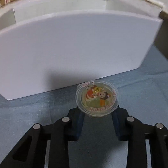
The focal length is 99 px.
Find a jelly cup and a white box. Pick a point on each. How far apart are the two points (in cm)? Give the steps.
Jelly cup: pixel (97, 97), depth ≈ 10.6 cm
White box: pixel (68, 53), depth ≈ 11.0 cm
Gap in the image plane ≈ 6.0 cm
Depth gap = 11.0 - 10.6 = 0.4 cm
Straight-line distance = √(gap in the image plane² + depth gap²) = √(6.0² + 0.4²) = 6.0 cm
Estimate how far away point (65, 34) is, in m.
0.089
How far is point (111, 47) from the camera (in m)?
0.130
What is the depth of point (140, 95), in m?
0.174
